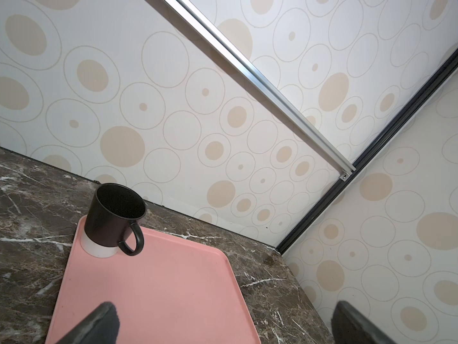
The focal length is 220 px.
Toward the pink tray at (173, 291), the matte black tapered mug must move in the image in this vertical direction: down.
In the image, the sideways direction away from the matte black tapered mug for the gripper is right.
